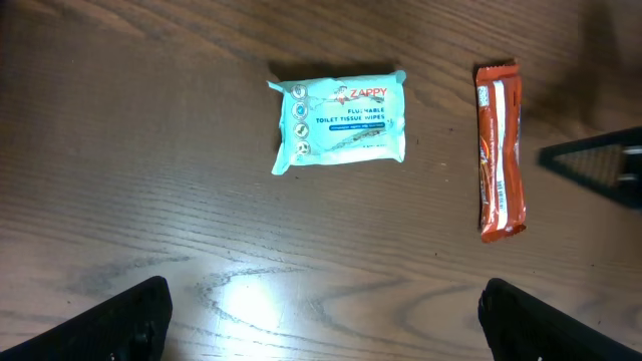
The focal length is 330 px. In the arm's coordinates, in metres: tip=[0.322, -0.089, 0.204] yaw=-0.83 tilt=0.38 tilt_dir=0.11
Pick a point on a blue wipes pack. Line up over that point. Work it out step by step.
Blue wipes pack: at (342, 124)
Going straight down, the gripper lands at: (268, 183)
Offset right in the image ≈ 0.060 m
Offset up in the image ≈ 0.054 m
Image right, in the arm's axes = (cos(yaw), sin(yaw)) = (cos(-0.83), sin(-0.83)) = (0.675, -0.738)
Image up, in the arm's axes = (-sin(yaw), cos(yaw)) = (0.738, 0.675)
Move = offset right · image right + offset up · image up = 0.060 · (0.675, -0.738) + 0.054 · (0.738, 0.675) = (0.080, -0.008) m
New position = tip + move = (0.322, -0.089) + (0.080, -0.008) = (0.402, -0.097) m
Distance to move = √(0.080² + (-0.008)²) = 0.080 m
Lined up before moving (within 0.02 m)? 0.080 ≥ 0.02, so no
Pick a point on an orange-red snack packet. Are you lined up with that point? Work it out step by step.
Orange-red snack packet: at (498, 80)
Going straight down, the gripper lands at: (268, 183)
Offset right in the image ≈ 0.233 m
Offset up in the image ≈ 0.101 m
Image right, in the arm's axes = (cos(yaw), sin(yaw)) = (cos(-0.83), sin(-0.83)) = (0.675, -0.738)
Image up, in the arm's axes = (-sin(yaw), cos(yaw)) = (0.738, 0.675)
Move = offset right · image right + offset up · image up = 0.233 · (0.675, -0.738) + 0.101 · (0.738, 0.675) = (0.232, -0.104) m
New position = tip + move = (0.322, -0.089) + (0.232, -0.104) = (0.554, -0.193) m
Distance to move = √(0.232² + (-0.104)²) = 0.254 m
Lined up (within 0.02 m)? 0.254 ≥ 0.02, so no
